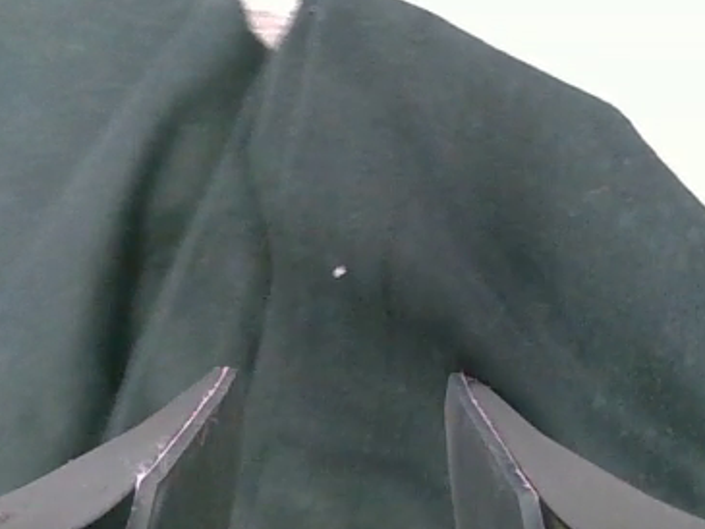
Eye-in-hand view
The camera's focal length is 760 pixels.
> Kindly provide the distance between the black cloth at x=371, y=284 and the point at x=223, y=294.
Approximately 3.3cm.
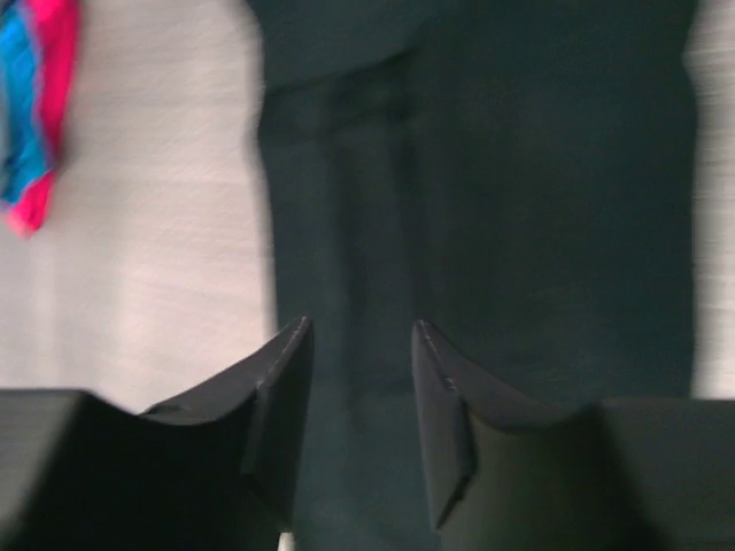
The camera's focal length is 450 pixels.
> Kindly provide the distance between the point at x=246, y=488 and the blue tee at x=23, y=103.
Approximately 48.1cm.
